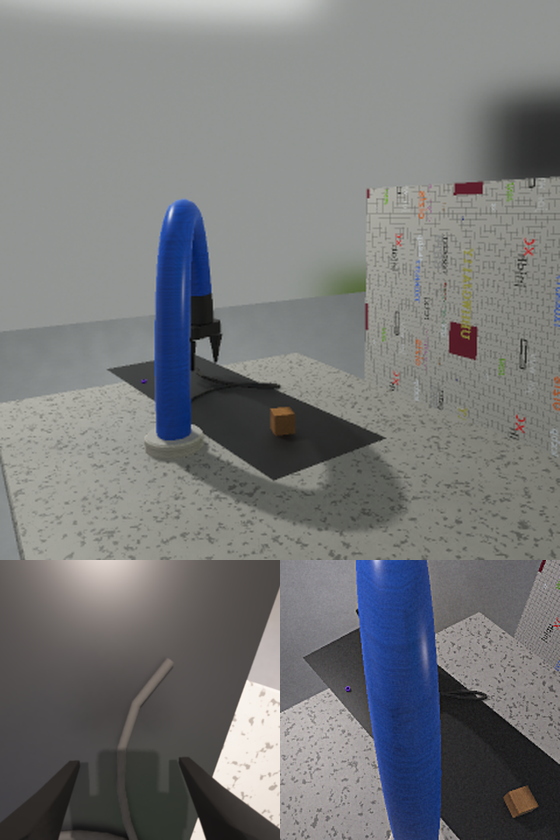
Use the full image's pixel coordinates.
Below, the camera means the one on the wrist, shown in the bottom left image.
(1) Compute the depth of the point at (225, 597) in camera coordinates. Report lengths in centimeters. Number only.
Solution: 12.7
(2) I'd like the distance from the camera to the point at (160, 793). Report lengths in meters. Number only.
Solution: 0.159
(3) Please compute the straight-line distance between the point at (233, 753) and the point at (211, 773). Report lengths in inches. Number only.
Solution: 0.9
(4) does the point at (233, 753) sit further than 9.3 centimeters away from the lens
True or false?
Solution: True.
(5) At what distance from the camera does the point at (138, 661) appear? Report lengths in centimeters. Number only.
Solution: 13.0
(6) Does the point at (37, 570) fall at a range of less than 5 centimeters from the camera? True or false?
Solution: False.
